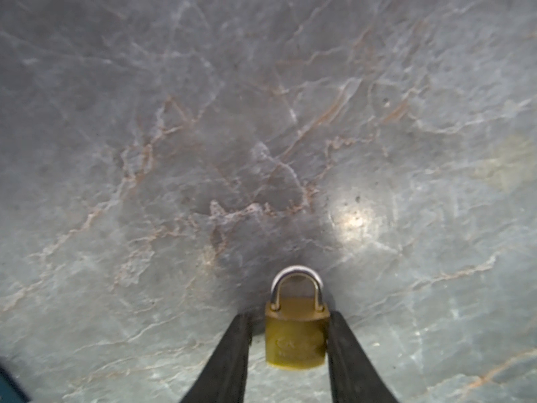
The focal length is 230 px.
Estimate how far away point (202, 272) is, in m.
0.09
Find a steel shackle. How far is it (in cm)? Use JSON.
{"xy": [295, 270], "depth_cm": 9.0}
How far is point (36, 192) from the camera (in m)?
0.08
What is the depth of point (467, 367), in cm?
11.0
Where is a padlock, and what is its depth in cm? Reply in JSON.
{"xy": [297, 316], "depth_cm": 8.8}
